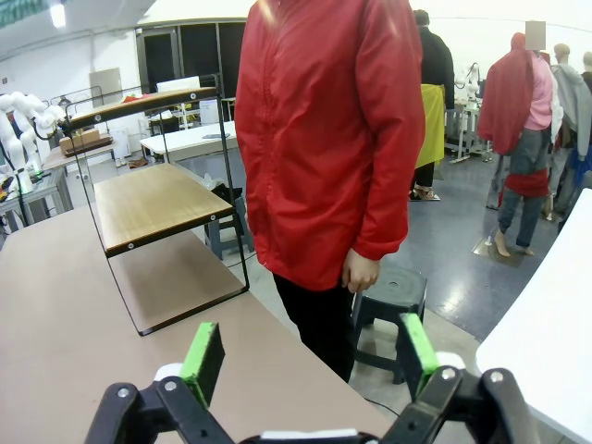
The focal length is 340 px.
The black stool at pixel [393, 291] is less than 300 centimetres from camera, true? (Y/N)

Y

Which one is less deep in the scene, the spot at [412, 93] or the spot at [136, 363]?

the spot at [136, 363]

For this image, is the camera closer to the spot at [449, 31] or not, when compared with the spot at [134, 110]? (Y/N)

N

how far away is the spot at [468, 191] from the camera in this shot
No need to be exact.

approx. 310 centimetres

